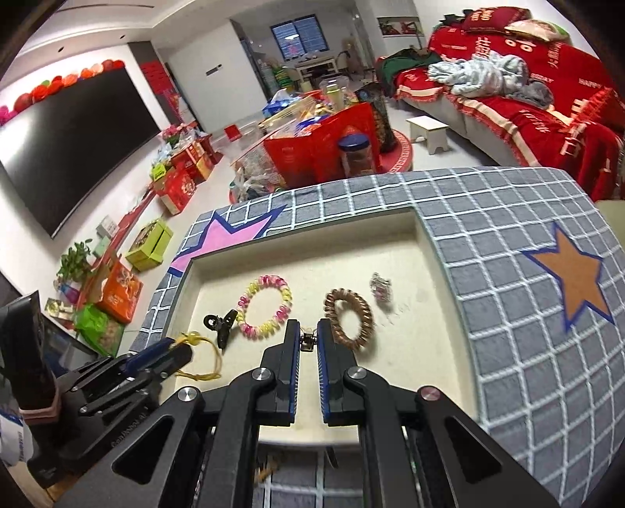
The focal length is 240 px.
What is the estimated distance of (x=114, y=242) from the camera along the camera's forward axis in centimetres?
138.0

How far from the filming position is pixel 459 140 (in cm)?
126.0

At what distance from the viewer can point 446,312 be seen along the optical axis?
0.573ft

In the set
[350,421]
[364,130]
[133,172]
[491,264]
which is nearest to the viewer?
[350,421]

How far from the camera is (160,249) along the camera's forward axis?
1553 mm

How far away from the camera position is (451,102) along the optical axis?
0.972 meters

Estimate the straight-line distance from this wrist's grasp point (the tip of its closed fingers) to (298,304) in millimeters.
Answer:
108

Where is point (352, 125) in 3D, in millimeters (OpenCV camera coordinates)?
(140, -424, 619)

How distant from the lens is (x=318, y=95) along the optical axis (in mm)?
1292

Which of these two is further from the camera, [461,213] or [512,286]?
[461,213]

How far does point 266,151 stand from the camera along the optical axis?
659mm

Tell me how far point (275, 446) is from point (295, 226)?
10.63 inches

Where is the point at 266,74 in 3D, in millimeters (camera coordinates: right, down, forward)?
(-888, -4296, 4046)

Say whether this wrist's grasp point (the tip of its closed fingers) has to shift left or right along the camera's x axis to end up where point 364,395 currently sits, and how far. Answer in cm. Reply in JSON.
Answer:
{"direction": "right", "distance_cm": 1.7}

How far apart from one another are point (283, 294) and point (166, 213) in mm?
2209

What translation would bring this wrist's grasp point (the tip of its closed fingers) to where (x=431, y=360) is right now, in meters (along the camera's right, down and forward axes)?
(0.099, 0.038, 0.033)

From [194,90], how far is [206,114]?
0.579m

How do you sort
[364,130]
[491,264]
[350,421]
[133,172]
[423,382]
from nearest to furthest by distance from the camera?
[350,421] → [423,382] → [491,264] → [364,130] → [133,172]

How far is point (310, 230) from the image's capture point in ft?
0.857

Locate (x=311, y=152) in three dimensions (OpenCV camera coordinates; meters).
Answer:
(0.014, -0.306, 0.591)

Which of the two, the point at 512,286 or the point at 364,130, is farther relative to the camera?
the point at 364,130

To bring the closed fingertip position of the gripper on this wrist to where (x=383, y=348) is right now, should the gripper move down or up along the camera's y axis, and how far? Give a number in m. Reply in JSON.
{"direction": "down", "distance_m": 0.030}

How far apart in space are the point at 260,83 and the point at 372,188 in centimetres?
475.1

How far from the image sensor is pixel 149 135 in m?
1.968

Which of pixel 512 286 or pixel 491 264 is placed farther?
pixel 491 264

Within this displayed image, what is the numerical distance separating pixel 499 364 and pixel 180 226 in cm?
206.3

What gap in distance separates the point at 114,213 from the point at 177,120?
1846 mm
